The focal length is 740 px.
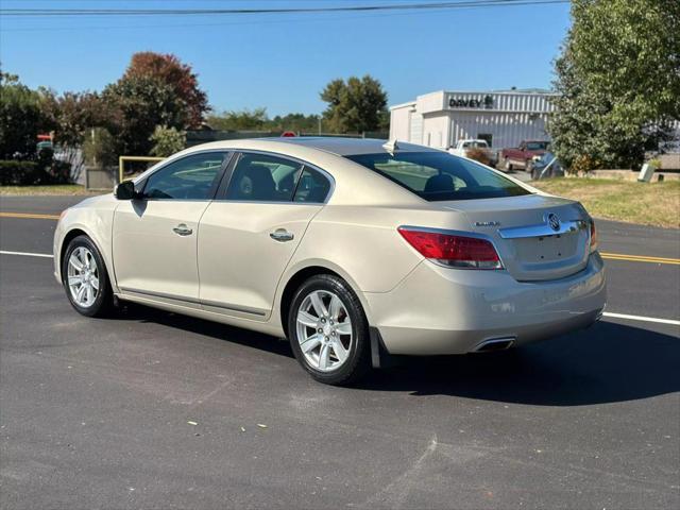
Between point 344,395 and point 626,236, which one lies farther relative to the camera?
point 626,236

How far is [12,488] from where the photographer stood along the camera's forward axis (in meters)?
3.54

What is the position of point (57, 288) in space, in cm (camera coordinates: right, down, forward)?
(-306, 36, 807)

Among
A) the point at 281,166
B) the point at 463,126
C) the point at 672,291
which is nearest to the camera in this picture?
the point at 281,166

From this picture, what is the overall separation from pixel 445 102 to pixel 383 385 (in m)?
44.6

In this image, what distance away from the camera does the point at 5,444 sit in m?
4.03

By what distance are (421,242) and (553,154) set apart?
25.5 m

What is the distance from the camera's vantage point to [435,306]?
14.5 feet

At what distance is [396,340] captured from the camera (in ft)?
15.0

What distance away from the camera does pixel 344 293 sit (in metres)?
4.71

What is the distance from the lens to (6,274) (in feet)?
29.2

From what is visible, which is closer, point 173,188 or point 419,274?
point 419,274

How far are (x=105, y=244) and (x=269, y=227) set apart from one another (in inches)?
75.9

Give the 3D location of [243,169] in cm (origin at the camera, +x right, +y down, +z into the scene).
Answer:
(-72, -64, 560)

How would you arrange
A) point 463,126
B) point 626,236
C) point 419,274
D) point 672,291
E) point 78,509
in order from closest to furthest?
point 78,509 → point 419,274 → point 672,291 → point 626,236 → point 463,126

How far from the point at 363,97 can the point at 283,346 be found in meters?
74.1

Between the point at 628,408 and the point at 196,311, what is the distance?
10.4 ft

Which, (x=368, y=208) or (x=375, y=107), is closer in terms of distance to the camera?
(x=368, y=208)

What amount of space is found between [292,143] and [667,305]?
440 centimetres

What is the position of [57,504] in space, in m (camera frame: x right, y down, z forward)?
(-1.29, 1.14, 3.39)

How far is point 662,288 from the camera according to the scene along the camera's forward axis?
27.8 ft

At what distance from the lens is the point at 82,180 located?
28.2m

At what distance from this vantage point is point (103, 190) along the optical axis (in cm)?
2511
